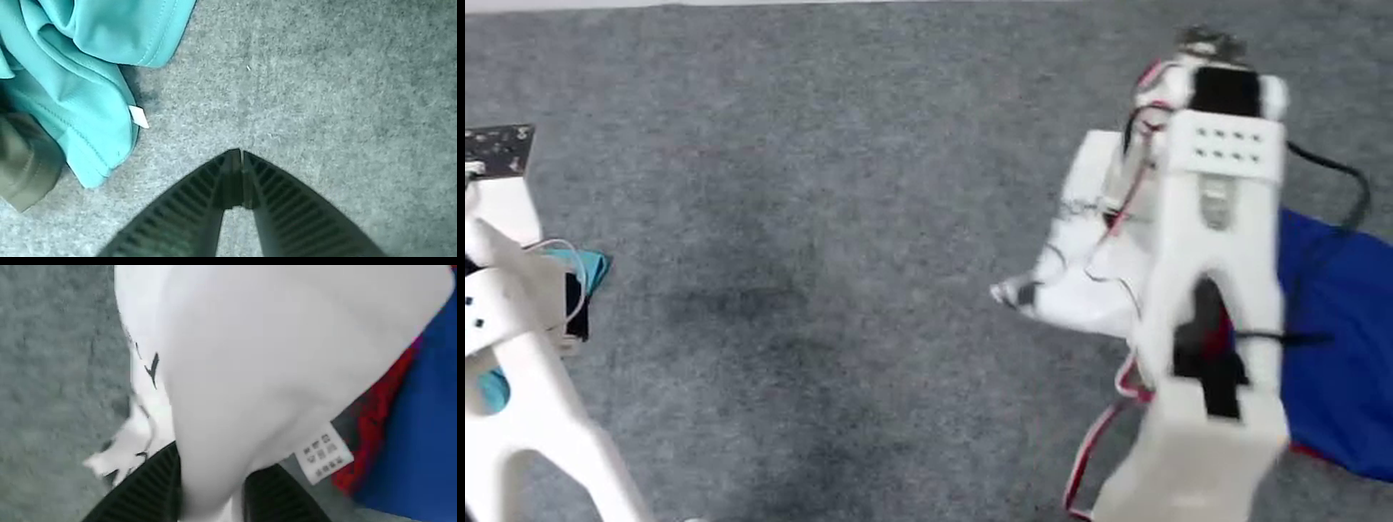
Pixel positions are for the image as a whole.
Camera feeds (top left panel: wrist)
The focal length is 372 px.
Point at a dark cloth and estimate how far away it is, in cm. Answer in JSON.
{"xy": [24, 162], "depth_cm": 21.3}
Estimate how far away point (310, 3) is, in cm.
21.4
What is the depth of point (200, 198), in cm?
10.5
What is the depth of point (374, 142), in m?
0.230
